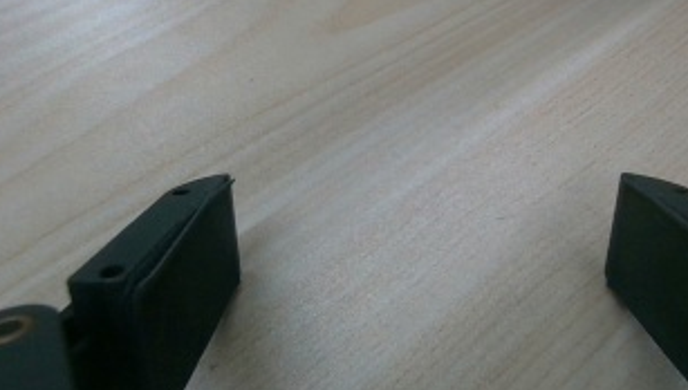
Q: Need depth of the surface at (491, 283) from the camera. Use mm.
A: Approximately 104 millimetres
Q: Need depth of the surface at (321, 296) from the camera. Use mm.
A: Approximately 105 millimetres
Q: Need depth of the surface at (523, 184) from the camera. Use mm.
A: Approximately 113 millimetres
